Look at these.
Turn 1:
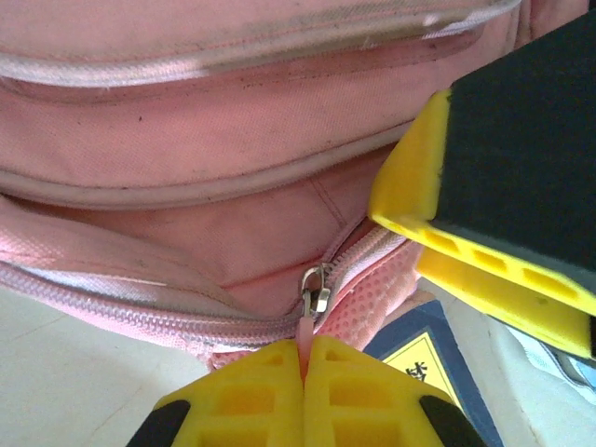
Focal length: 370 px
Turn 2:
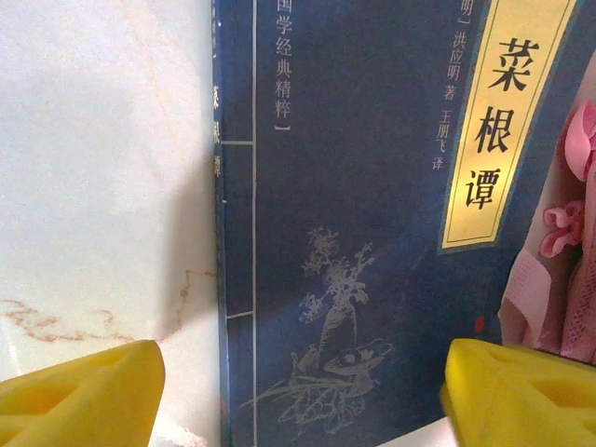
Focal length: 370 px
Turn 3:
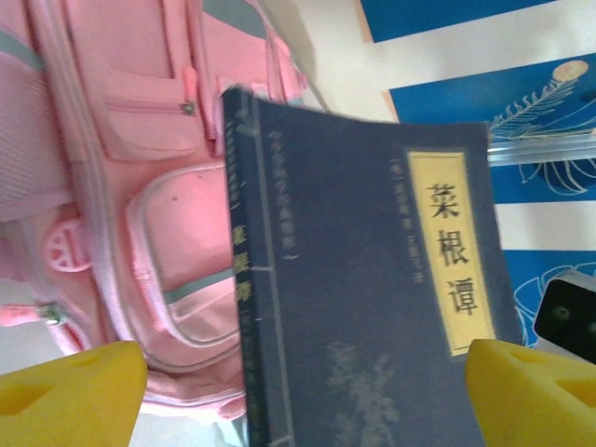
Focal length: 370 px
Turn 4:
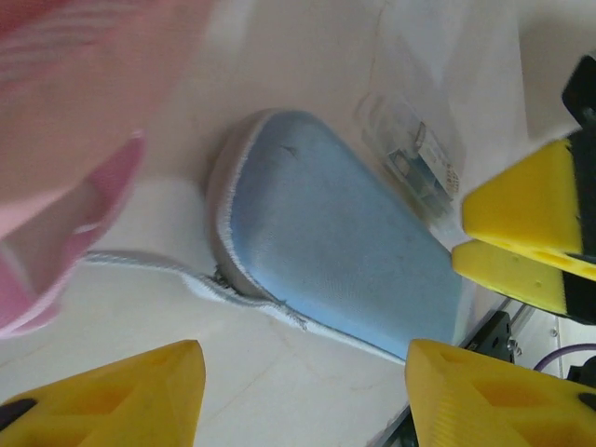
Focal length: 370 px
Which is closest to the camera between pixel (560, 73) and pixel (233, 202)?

Pixel (233, 202).

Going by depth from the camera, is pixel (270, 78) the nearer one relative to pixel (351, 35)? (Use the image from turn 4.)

Yes.

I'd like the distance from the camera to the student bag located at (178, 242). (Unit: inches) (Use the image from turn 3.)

11.1 in.

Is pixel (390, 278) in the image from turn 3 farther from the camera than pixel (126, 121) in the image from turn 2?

Yes.

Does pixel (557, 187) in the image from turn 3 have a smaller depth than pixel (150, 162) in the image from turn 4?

No.

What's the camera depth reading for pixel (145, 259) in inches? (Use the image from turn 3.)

9.9 in.

